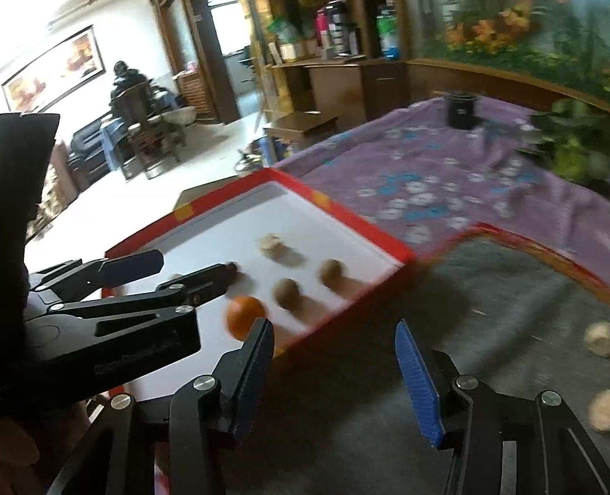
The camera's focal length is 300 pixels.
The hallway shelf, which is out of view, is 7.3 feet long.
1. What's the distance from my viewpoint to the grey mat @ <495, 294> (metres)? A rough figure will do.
0.20
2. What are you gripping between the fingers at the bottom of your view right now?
Nothing, they are open and empty.
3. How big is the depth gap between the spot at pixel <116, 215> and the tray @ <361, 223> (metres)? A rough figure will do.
2.07
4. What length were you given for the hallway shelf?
7.3 feet
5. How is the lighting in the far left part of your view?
It is very bright and looks washed out.
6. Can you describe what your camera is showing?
Black gripper fingers are in front of a red-edged white tray holding small round items, next to a grey cloth and a purple flowered cover, with a room in the background.
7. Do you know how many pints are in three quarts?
Six pints
